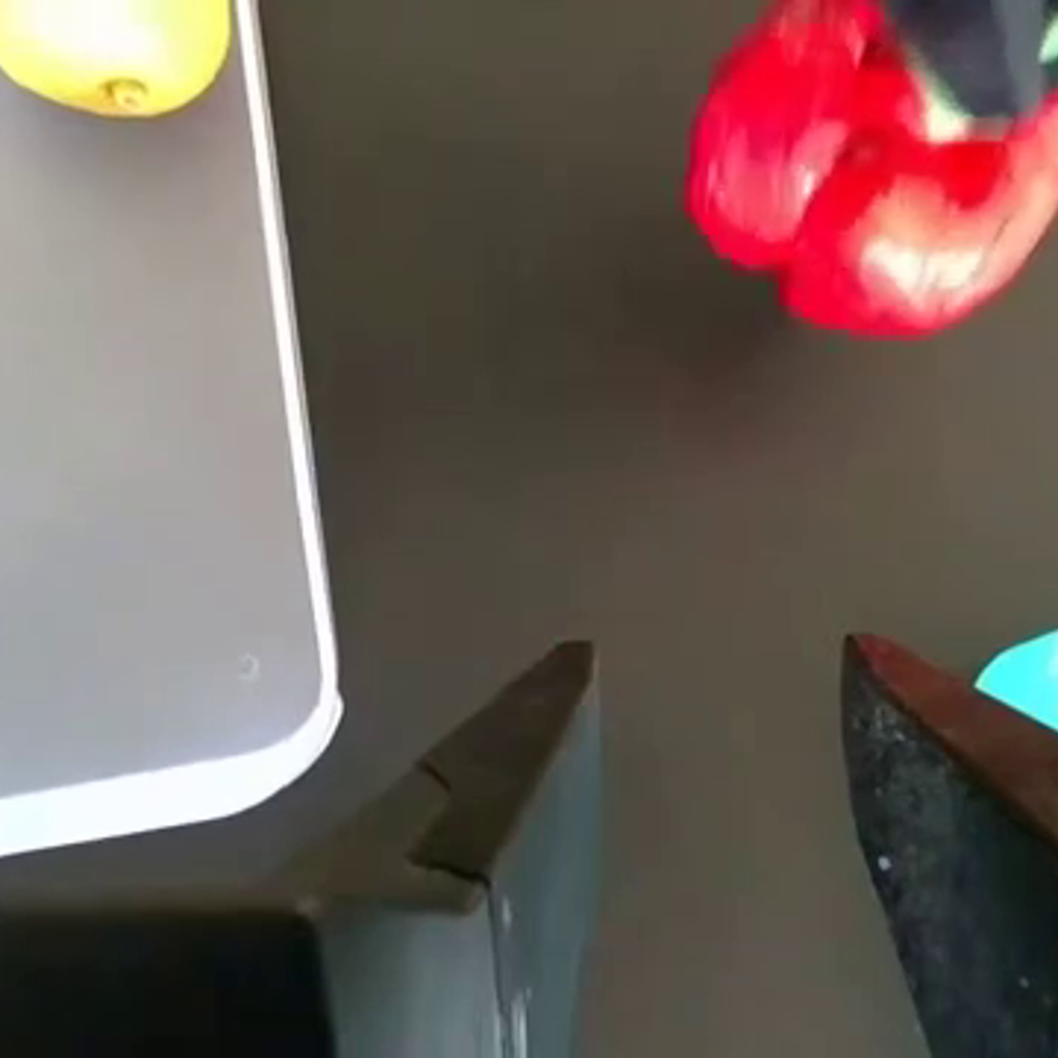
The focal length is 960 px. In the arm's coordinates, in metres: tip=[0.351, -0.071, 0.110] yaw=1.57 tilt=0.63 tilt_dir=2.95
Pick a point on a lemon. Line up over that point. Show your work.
Lemon: pixel (121, 57)
Going straight down, the gripper lands at: (595, 731)
Offset right in the picture ~ -0.103 m
Offset up in the picture ~ 0.132 m
Picture right, in the arm's axes = (cos(yaw), sin(yaw)) = (cos(1.57), sin(1.57)) = (0.001, 1.000)
Picture up, in the arm's axes = (-sin(yaw), cos(yaw)) = (-1.000, 0.001)
Move = offset right * picture right + offset up * picture up = -0.103 * (0.001, 1.000) + 0.132 * (-1.000, 0.001) = (-0.132, -0.103) m
Target = tip + move = (0.351, -0.071) + (-0.132, -0.103) = (0.219, -0.174) m
Distance to move = sqrt((-0.132)**2 + (-0.103)**2) = 0.167 m
Lined up to begin with (within 0.02 m)? 0.167 >= 0.02, so no
